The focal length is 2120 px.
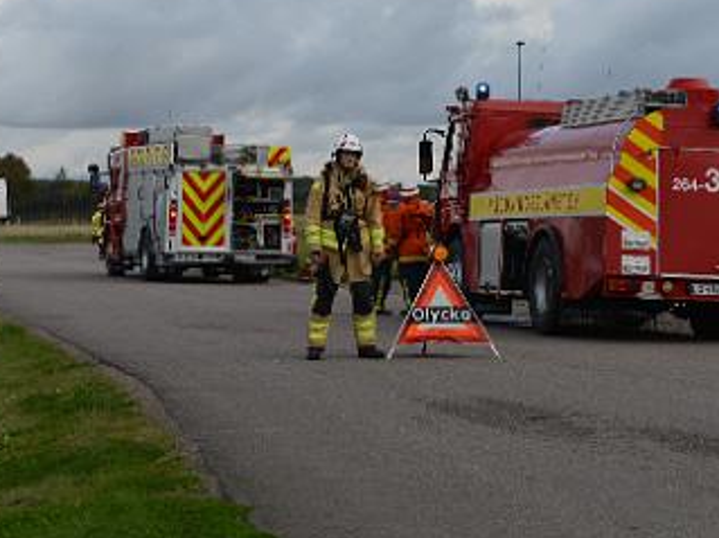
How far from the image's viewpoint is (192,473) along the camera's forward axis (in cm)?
1201

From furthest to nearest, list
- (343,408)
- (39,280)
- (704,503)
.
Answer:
(39,280), (343,408), (704,503)

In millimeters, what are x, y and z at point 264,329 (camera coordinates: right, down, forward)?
(-1151, 740, 26020)

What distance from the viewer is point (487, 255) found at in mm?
27801

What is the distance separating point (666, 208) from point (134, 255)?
75.7 ft

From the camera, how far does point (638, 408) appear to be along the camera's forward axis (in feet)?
51.5

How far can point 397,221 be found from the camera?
27842 mm

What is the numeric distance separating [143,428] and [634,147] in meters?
10.9

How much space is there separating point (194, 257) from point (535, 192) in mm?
17784

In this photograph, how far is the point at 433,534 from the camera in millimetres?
10027

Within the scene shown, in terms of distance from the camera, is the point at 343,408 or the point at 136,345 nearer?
the point at 343,408

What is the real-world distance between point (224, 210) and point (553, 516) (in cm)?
3322

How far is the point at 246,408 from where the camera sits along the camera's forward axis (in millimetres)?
15843

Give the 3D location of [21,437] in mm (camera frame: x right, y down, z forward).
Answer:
(-2385, 1191, 15204)

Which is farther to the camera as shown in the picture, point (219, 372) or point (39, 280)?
point (39, 280)

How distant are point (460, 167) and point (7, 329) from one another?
22.1 feet

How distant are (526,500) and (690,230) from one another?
44.2 ft

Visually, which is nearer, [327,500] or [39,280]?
[327,500]

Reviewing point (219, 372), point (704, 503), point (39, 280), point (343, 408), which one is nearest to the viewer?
point (704, 503)

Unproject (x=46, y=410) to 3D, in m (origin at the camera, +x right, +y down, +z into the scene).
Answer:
(-2.40, 1.09, 16.50)

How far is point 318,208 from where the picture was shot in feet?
65.1

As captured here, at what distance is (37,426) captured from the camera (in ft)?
51.5

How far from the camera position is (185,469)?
1221 centimetres
